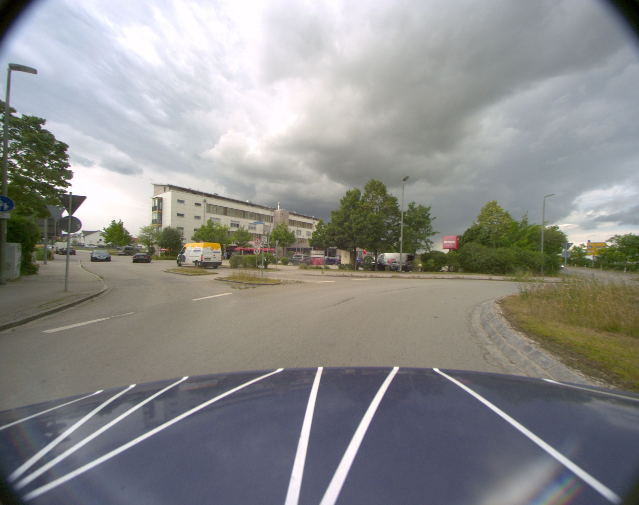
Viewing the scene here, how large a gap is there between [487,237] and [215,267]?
1176 inches

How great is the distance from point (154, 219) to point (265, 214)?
2574cm

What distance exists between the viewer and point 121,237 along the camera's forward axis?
171 ft

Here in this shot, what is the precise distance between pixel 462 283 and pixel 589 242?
82256 mm

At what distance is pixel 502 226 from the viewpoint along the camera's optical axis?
92.6 feet

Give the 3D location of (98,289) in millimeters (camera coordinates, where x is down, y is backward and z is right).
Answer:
(1483, -9570, -9471)

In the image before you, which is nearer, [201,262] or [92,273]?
[92,273]

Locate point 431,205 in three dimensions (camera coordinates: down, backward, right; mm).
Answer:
(-5013, -22522, 11103)

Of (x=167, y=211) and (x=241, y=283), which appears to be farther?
(x=167, y=211)

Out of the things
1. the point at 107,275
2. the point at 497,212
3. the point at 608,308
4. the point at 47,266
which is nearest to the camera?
the point at 608,308

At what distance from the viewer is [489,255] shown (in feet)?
68.9

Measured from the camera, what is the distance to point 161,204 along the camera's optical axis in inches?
1873

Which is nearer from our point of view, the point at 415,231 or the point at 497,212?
the point at 415,231

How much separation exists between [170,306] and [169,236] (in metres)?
36.7

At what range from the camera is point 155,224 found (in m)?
44.1

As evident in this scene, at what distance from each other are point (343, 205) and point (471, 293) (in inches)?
548

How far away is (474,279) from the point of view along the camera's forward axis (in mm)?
17472

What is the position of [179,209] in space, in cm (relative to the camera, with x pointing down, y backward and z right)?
(-925, -4613, -2903)

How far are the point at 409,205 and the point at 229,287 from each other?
19.5m

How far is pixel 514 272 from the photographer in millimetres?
21015

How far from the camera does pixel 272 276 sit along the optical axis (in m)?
17.5

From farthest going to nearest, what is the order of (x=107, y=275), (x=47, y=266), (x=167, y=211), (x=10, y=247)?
(x=167, y=211) > (x=47, y=266) > (x=107, y=275) > (x=10, y=247)

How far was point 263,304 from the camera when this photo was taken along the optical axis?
7278 mm
